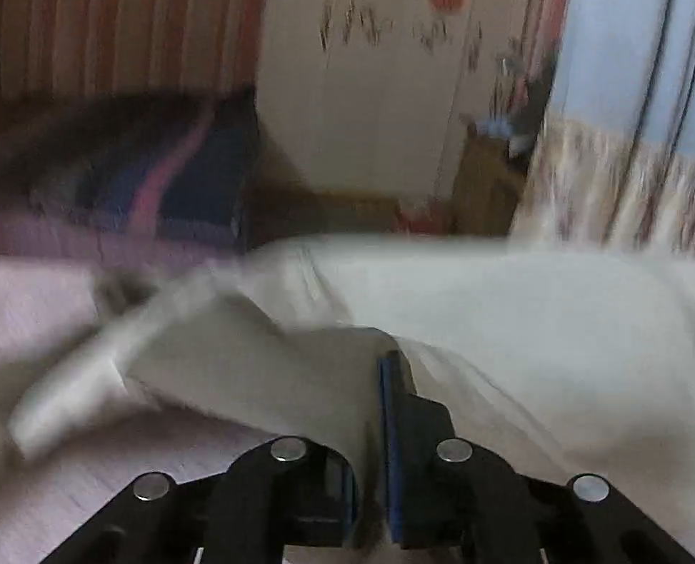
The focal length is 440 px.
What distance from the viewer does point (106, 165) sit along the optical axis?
4.378 ft

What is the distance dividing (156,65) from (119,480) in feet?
10.22

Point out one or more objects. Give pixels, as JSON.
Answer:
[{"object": "garment", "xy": [546, 327]}]

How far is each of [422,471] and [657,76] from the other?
66.3cm

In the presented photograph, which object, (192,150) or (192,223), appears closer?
(192,223)

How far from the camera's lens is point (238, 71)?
9.082 ft

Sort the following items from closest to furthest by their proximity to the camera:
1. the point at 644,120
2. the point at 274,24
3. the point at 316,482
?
the point at 316,482 < the point at 644,120 < the point at 274,24

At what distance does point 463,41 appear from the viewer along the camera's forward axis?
233.5 cm

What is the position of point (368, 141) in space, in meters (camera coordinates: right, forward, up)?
(0.122, 2.592, 0.852)

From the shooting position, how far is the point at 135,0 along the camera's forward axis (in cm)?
233.2

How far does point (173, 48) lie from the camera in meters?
2.59

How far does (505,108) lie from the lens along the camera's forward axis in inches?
98.57

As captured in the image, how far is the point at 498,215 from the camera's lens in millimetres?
1883

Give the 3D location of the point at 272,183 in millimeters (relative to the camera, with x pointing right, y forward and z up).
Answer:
(-464, 2643, 599)

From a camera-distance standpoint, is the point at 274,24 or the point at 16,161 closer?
the point at 16,161

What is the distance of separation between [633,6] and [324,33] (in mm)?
2139

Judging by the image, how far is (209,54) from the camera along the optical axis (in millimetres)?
2666

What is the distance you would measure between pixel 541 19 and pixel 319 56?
56.25 inches
